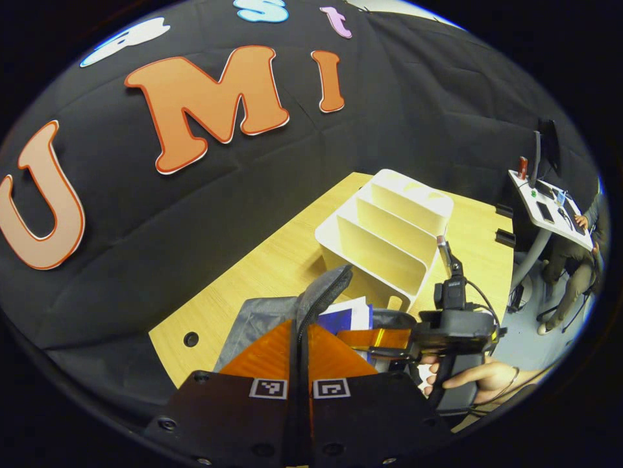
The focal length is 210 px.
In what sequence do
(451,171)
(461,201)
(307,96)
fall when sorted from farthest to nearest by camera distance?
(451,171), (461,201), (307,96)

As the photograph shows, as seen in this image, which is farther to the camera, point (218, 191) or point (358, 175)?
point (358, 175)

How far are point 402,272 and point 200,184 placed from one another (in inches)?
20.41

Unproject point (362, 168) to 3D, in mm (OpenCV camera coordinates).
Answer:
(266, -379, 999)

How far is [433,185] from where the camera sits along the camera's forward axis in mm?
1247

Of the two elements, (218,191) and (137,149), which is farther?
(218,191)

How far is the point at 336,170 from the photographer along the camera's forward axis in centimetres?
84.4

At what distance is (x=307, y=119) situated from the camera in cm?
57.7

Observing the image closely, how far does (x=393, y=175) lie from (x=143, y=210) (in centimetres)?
64.7

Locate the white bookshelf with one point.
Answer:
(392, 228)

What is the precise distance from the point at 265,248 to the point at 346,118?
66.3 cm

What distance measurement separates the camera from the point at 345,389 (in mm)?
58

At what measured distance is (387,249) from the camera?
1.435 ft

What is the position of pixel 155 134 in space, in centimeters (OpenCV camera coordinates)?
(-29.6, -22.6, 27.2)

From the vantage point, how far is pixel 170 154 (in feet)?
1.06

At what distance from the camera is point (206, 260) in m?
0.54

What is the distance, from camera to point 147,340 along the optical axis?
1.436 ft

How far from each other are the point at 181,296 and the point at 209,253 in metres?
0.18
